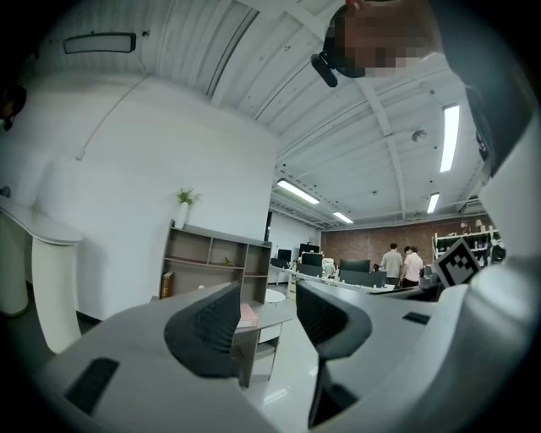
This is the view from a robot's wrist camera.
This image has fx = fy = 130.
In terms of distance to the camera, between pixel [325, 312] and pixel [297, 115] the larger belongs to pixel [297, 115].
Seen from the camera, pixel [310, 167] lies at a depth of 7.7 ft.
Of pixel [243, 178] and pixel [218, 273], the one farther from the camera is pixel [243, 178].
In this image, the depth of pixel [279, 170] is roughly 8.5 ft.
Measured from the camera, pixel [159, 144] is 2.6 ft away.
